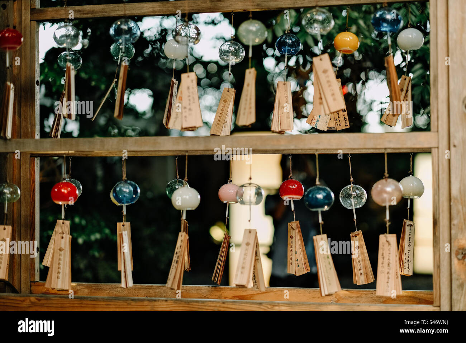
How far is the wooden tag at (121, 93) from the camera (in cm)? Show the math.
Opposite edges: (124, 60), (118, 119)
Physical span ≈ 20.2 cm
Span in pixels = √((124 - 118)² + (119 - 60)²) = 59 px
Focal length ≈ 430 px
Depth = focal length × physical span / span in pixels = 430 × 20.2 / 59 = 147.2 cm
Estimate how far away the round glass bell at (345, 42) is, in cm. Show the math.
Opposite edges: (333, 43), (359, 43)
Physical span ≈ 10.1 cm
Span in pixels = 359 - 333 = 26 px
Depth = focal length × physical span / span in pixels = 430 × 10.1 / 26 = 167.0 cm
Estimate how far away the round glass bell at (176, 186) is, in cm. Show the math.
Opposite edges: (167, 195), (185, 181)
Physical span ≈ 10.2 cm
Span in pixels = √((185 - 167)² + (195 - 181)²) = 23 px
Depth = focal length × physical span / span in pixels = 430 × 10.2 / 23 = 190.7 cm
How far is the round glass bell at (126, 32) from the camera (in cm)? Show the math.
Opposite edges: (109, 31), (140, 31)
Physical span ≈ 11.4 cm
Span in pixels = 140 - 109 = 31 px
Depth = focal length × physical span / span in pixels = 430 × 11.4 / 31 = 158.1 cm
